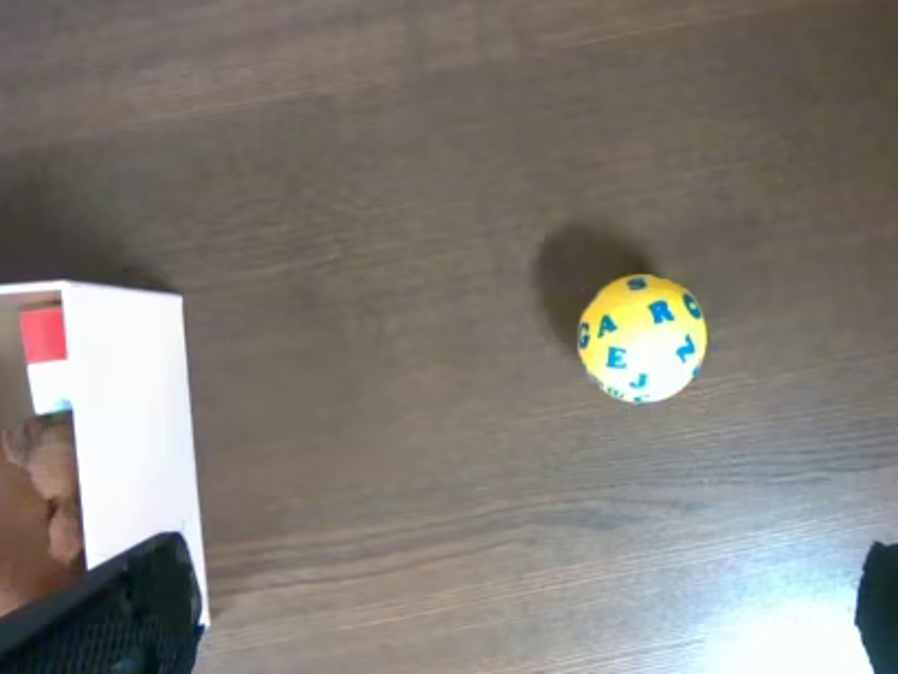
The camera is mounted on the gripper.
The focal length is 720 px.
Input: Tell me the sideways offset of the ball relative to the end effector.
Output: 0.050 m right
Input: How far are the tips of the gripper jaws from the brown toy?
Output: 0.347 m
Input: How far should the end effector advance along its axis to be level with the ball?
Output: 0.242 m
